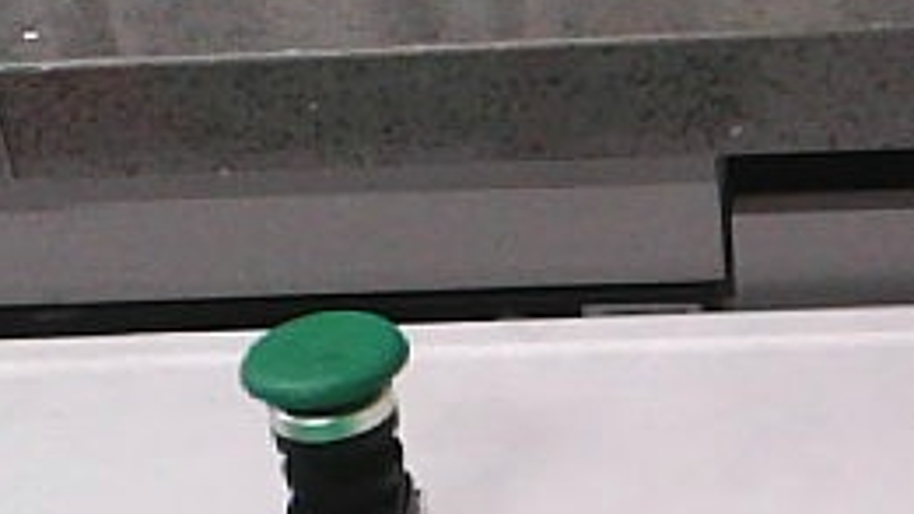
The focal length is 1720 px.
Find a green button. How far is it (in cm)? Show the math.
Pixel: (327, 361)
Endpoints: (243, 363), (404, 363)
Size in pixels = 404 − 243 = 161 px
Actual size ≈ 3.7 cm
Depth = focal length × actual size ÷ size in pixels = 1720 × 3.7 ÷ 161 = 39.5 cm
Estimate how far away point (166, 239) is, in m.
0.567
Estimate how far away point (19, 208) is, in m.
0.562
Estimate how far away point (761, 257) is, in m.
0.560
